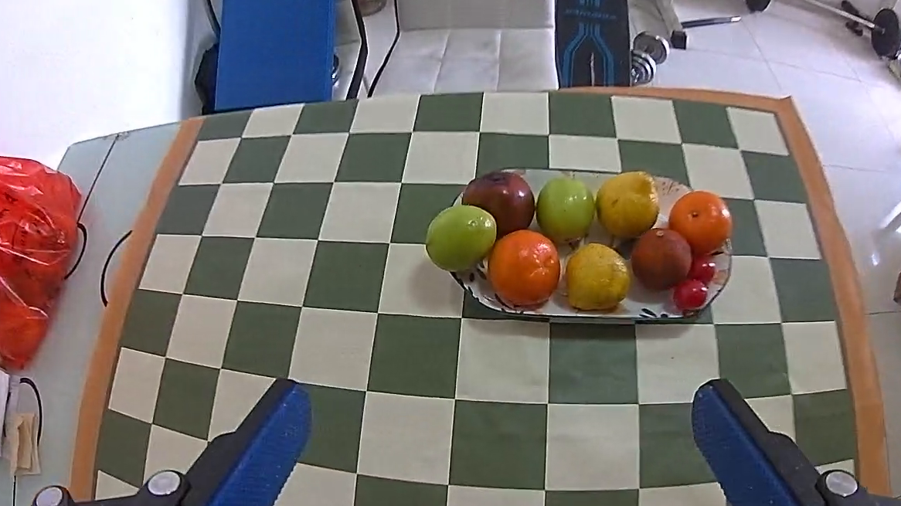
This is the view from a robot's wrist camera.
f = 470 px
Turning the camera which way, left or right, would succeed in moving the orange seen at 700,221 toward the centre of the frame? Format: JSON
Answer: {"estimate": "right"}
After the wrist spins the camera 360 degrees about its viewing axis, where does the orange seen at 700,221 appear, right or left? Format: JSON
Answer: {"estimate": "right"}
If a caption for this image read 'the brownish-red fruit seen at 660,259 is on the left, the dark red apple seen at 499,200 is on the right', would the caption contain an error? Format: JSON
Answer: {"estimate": "yes"}
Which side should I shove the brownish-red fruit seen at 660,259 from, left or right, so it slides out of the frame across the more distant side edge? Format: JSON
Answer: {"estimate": "right"}
